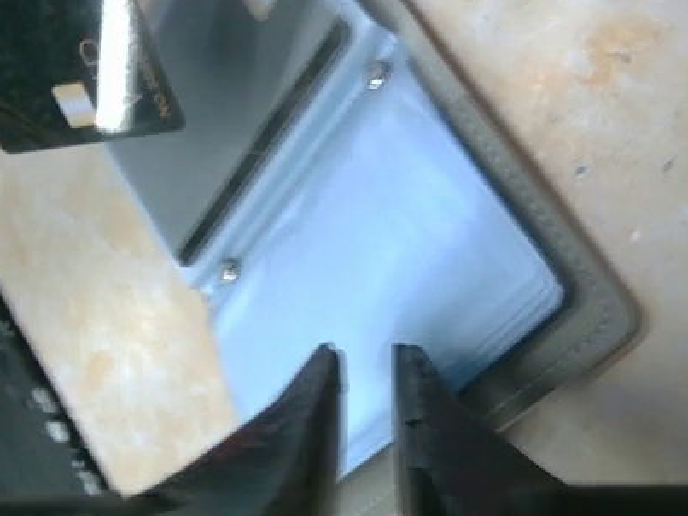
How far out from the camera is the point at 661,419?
127 mm

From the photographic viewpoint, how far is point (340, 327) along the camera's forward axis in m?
0.17

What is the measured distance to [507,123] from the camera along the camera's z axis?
147mm

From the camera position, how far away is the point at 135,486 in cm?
25.7

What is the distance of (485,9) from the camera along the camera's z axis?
0.492 feet

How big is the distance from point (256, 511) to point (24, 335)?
0.914 feet

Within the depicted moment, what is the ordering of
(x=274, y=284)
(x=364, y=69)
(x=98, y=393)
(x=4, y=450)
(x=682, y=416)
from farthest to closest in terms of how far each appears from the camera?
(x=4, y=450) → (x=98, y=393) → (x=274, y=284) → (x=364, y=69) → (x=682, y=416)

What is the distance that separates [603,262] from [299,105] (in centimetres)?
8.0

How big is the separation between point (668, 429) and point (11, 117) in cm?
16.1

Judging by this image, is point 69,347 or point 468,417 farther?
point 69,347

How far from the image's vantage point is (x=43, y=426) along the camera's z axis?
304mm

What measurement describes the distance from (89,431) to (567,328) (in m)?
0.20

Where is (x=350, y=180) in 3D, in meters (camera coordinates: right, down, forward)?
(0.002, -0.017, 0.167)

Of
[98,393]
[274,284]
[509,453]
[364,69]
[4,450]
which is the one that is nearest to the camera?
[509,453]

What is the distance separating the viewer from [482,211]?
0.14 meters

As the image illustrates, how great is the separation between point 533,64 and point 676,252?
4.6cm

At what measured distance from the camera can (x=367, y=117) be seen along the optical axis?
163mm

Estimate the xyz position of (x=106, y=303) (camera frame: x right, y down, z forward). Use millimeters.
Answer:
(-84, 16, 267)

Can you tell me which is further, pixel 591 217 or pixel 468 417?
pixel 591 217

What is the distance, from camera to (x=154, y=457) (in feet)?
0.81

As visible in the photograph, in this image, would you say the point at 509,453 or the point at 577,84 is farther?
the point at 577,84

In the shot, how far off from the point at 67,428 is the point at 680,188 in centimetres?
24.9

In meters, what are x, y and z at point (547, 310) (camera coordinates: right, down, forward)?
(0.037, 0.010, 0.134)
